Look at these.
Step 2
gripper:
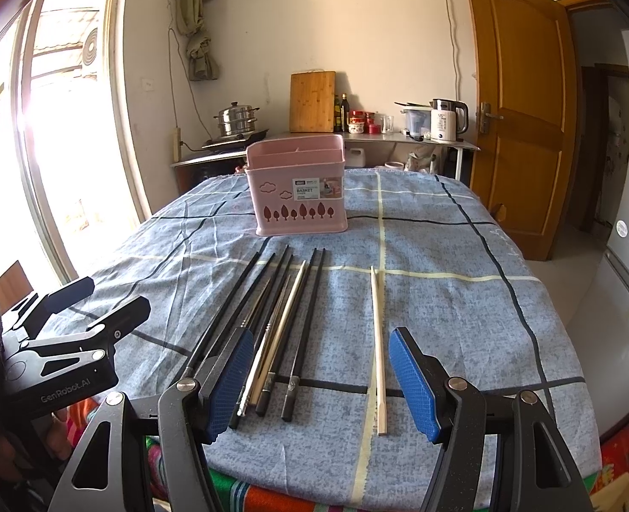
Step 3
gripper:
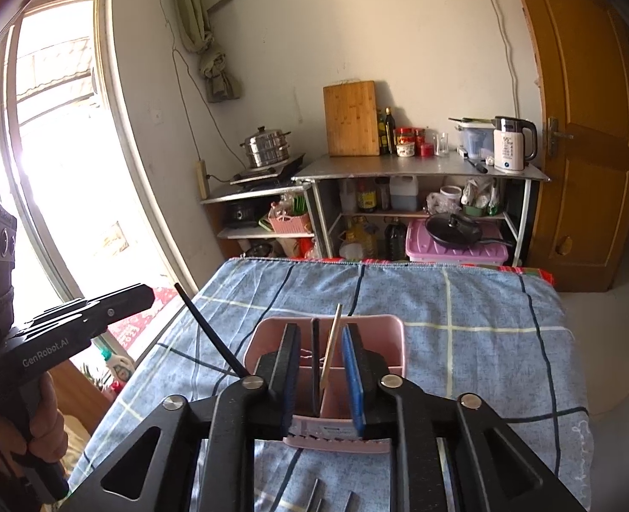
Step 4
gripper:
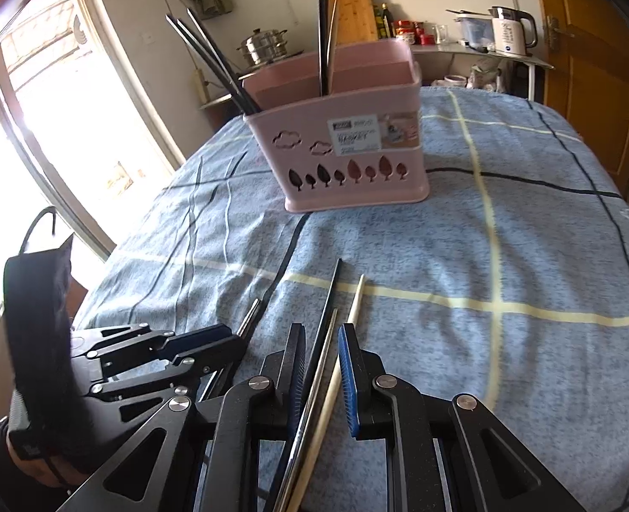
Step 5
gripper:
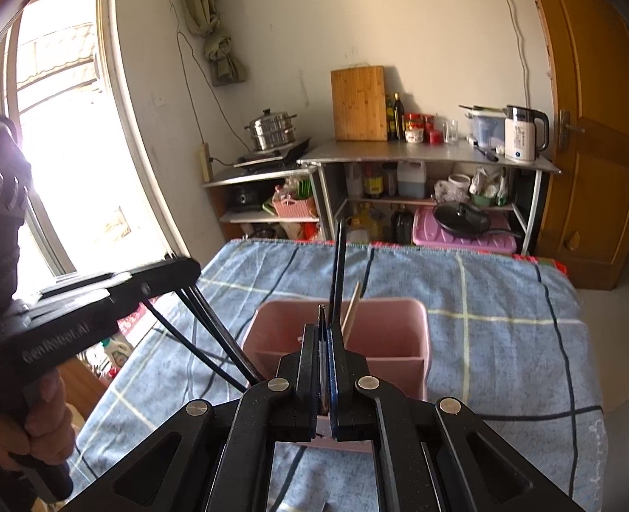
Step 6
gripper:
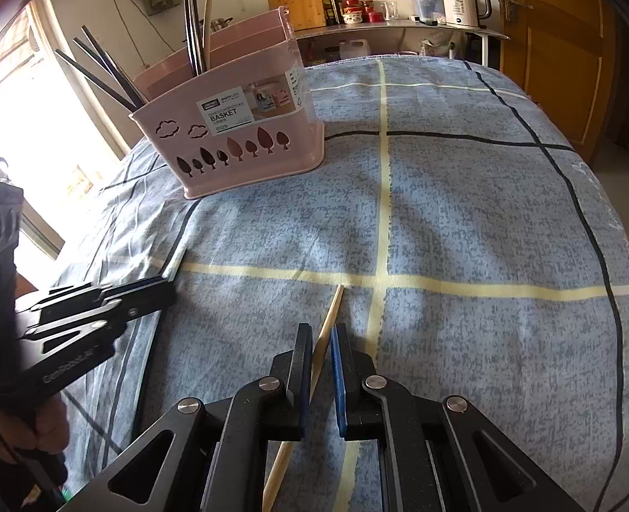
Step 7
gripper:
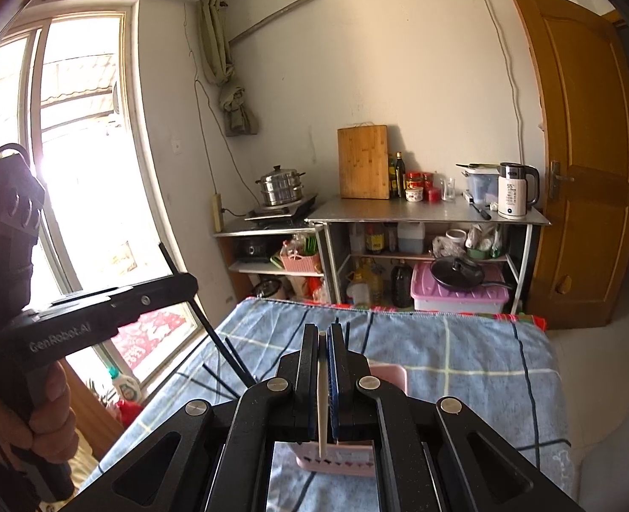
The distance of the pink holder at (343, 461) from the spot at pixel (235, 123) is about 187 cm.
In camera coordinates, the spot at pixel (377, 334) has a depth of 52 cm.
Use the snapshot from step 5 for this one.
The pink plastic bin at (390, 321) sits 22 cm from the camera.
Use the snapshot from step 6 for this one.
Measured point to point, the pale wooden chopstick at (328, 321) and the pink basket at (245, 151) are 16 cm apart.
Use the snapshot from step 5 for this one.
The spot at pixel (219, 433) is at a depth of 6 cm.
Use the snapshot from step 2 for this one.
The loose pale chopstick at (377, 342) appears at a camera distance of 22 cm.
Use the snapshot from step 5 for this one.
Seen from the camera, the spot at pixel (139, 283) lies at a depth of 11 cm.
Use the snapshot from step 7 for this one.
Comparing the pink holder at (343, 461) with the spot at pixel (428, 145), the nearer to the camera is the pink holder at (343, 461).
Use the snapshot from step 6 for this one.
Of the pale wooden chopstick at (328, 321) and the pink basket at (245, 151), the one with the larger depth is the pink basket.
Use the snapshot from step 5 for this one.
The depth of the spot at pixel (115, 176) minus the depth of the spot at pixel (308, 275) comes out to 185 cm.
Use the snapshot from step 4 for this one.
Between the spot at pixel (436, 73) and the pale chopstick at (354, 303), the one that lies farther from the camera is the spot at pixel (436, 73).
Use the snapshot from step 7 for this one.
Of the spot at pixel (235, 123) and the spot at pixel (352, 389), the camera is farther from the spot at pixel (235, 123).
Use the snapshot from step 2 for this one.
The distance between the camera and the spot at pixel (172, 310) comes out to 27 cm.
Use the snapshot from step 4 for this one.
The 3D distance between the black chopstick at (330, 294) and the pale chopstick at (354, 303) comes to 2 cm.
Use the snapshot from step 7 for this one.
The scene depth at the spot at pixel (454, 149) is 126 cm.
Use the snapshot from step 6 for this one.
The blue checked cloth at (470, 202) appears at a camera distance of 15 cm.
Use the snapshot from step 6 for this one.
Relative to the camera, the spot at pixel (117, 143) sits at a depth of 106 cm.
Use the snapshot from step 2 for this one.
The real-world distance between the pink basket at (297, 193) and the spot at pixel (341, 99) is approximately 148 cm.
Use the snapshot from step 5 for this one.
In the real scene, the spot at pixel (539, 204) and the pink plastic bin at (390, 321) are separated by 125 cm, point to point.
